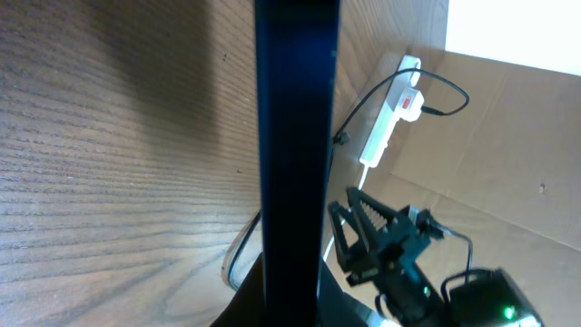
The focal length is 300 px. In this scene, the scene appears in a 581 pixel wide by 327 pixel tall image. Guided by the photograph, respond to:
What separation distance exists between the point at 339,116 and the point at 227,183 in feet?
0.66

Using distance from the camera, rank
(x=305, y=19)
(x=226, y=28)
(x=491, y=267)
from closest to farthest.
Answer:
(x=305, y=19) < (x=226, y=28) < (x=491, y=267)

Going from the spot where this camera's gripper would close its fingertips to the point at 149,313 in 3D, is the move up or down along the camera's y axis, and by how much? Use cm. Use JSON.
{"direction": "down", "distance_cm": 7.6}

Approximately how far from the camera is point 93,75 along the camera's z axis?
0.397 feet

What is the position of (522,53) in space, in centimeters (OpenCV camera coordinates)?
(59.7, -28.8, 75.7)

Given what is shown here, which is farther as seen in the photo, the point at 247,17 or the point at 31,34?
the point at 247,17

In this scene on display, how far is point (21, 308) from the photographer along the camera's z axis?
0.14 metres

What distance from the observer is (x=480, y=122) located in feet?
2.77

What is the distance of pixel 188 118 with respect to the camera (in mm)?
173

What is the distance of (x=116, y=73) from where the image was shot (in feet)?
0.42

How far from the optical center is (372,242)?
1.025 feet

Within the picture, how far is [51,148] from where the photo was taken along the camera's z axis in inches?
4.68

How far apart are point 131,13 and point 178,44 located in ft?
0.09

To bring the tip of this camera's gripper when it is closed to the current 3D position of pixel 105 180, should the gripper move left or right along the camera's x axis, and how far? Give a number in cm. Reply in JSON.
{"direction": "left", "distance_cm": 9.1}

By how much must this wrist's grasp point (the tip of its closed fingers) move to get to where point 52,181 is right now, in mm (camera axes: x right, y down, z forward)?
(-101, -26, 29)

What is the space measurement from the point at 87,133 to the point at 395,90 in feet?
1.61

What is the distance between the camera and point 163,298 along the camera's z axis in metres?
0.22

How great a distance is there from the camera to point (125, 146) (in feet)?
0.48

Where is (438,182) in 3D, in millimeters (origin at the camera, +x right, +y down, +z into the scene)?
(437, 54, 882)

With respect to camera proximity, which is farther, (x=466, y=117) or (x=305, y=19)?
(x=466, y=117)

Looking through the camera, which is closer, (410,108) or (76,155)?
(76,155)

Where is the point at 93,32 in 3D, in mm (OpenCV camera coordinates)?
(-79, -52, 115)

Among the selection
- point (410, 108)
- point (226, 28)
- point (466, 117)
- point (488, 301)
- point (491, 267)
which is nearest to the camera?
point (226, 28)

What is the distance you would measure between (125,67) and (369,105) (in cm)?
39.4

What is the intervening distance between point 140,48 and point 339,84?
0.24 meters

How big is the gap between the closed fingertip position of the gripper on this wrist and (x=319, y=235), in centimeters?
4.4

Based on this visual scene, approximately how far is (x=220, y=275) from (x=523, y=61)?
949mm
